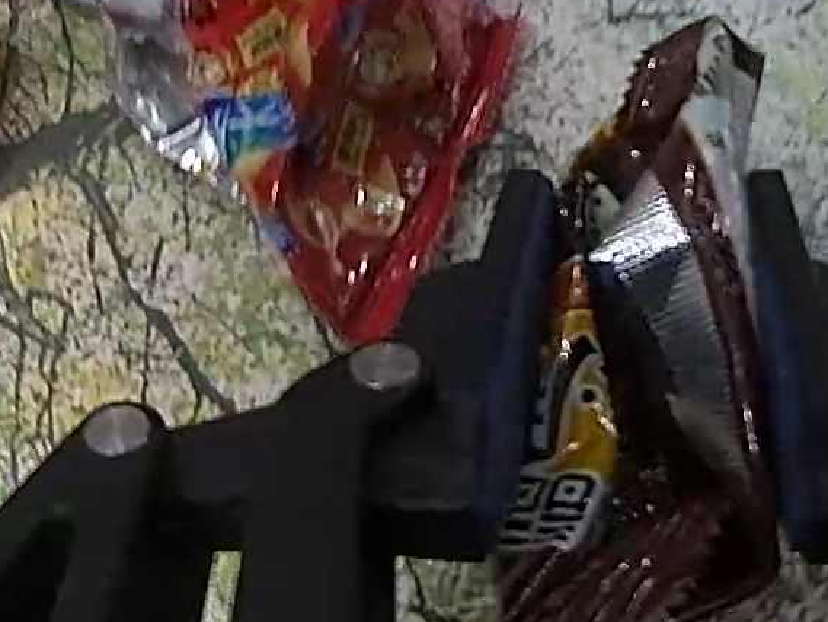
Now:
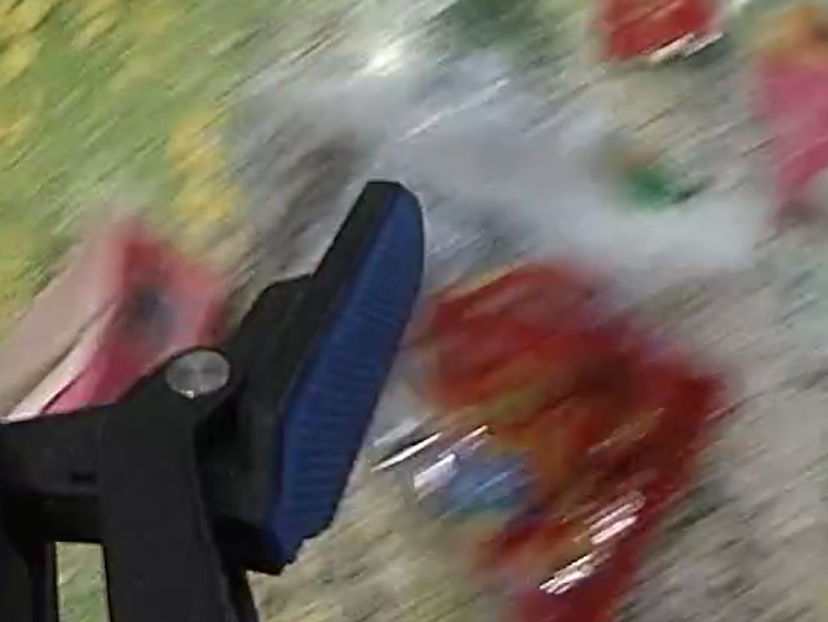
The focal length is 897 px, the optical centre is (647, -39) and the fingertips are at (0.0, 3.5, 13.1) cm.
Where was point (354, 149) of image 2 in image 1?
out of view
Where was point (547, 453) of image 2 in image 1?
[314, 90]
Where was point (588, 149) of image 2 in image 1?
out of view
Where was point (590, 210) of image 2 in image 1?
out of view
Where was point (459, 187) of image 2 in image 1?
out of view
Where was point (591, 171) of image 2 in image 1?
out of view
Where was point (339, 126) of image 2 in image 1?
out of view
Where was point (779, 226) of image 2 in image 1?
out of view
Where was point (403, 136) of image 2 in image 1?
out of view
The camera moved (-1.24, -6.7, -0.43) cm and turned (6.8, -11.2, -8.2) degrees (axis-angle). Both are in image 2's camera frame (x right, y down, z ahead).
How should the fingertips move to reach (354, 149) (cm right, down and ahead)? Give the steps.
Match in image 1: out of view, so can't triangulate
Depth by eye ≈ 20.0 cm
Right of the camera ≈ -6.9 cm
Down from the camera ≈ 4.4 cm
From the fingertips = (right, down, depth) − fingertips = (-6.9, 4.4, 20.0) − (0.0, 3.5, 13.1) = (-6.9, 0.9, 6.9) cm
Between the fingers? no
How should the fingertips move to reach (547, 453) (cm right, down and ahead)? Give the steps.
Match in image 1: (314, 90)
Lens distortion: too large to triangulate
Depth by eye ≈ 15.3 cm
Right of the camera ≈ -1.9 cm
Down from the camera ≈ 9.4 cm
From the fingertips = (right, down, depth) − fingertips = (-1.9, 9.4, 15.3) − (0.0, 3.5, 13.1) = (-1.9, 5.9, 2.2) cm
Between the fingers? no
